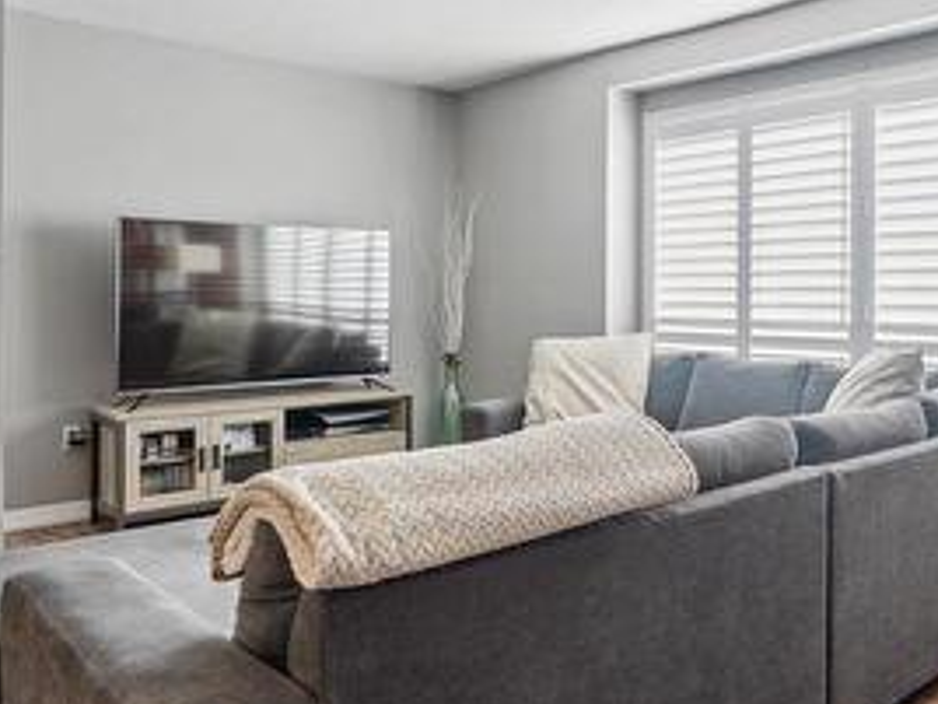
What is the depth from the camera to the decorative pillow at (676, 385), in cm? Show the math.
Edges: (694, 352), (669, 430)
Real size across the line of sight ~ 38.5 cm
Size in the image = sqrt((694 - 669)**2 + (430 - 352)**2) = 82 px
Focal length ~ 900 px
Depth = focal length * real size / size in the image = 900 * 38.5 / 82 = 422.6 cm
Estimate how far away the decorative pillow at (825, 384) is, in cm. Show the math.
Edges: (830, 361), (814, 413)
Real size across the line of sight ~ 22.1 cm
Size in the image = sqrt((830 - 814)**2 + (413 - 361)**2) = 54 px
Depth = focal length * real size / size in the image = 900 * 22.1 / 54 = 368.3 cm
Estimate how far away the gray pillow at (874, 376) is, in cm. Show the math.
Edges: (826, 399), (925, 373)
Real size across the line of sight ~ 35.8 cm
Size in the image = sqrt((925 - 826)**2 + (399 - 373)**2) = 102 px
Depth = focal length * real size / size in the image = 900 * 35.8 / 102 = 315.9 cm
